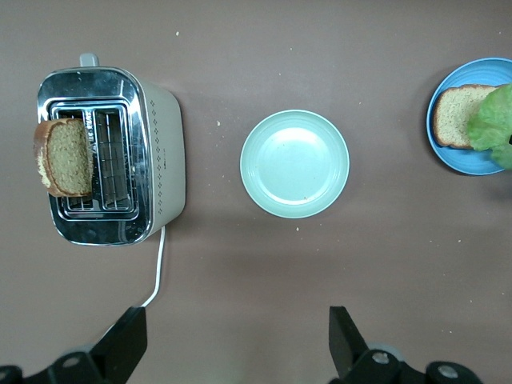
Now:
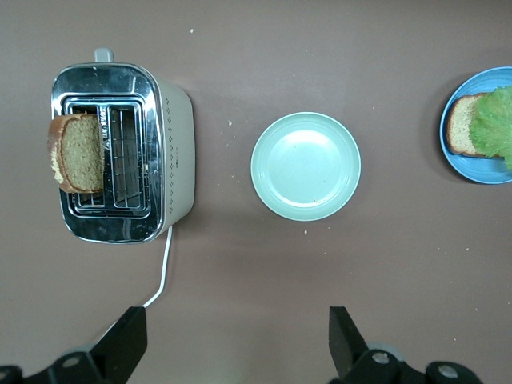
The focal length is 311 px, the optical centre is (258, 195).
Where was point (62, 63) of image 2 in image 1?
[49, 69]
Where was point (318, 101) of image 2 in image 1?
[304, 98]
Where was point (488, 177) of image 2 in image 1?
[476, 168]
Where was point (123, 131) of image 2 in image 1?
[110, 134]
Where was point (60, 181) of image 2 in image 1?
[47, 185]
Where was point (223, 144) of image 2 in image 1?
[212, 144]
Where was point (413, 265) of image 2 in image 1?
[406, 258]
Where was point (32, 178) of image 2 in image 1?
[25, 185]
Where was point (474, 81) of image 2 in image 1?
[458, 73]
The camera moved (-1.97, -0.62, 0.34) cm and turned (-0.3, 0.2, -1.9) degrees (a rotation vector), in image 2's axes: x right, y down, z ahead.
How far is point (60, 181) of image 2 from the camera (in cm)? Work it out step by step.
In image 1: (47, 185)
Lens distortion: small
Corrected for the turn = (47, 185) rotated by (0.3, -0.2, 1.9) degrees = (46, 176)
Shift in x = 46 - 60 = -14 px
Pixels from centre = 46 - 258 = -212 px
Depth = (focal length × move right - pixels from centre × move ahead) / shift = (311 × (-1.97) - (-212) × 0.34) / (-14) = (-612.67 - (-72.08)) / (-14) = -540.59 / (-14) = 38.6 cm
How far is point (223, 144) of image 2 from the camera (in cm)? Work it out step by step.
In image 1: (212, 144)
Lens distortion: small
Corrected for the turn = (212, 144) rotated by (0.3, -0.2, 1.9) degrees = (213, 141)
Shift in x = 213 - 223 = -10 px
Pixels from centre = 213 - 258 = -45 px
Depth = (focal length × move right - pixels from centre × move ahead) / shift = (311 × (-1.97) - (-45) × 0.34) / (-10) = (-612.67 - (-15.3)) / (-10) = -597.37 / (-10) = 59.7 cm
